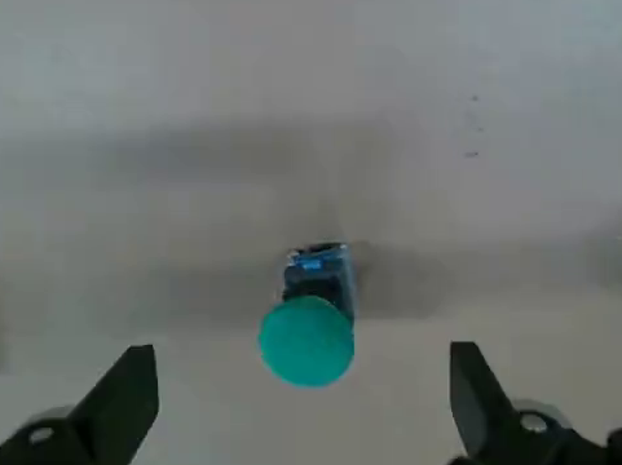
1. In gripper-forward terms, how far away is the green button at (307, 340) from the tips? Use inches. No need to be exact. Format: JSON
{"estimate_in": 2}
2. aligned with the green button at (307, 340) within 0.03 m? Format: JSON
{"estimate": true}
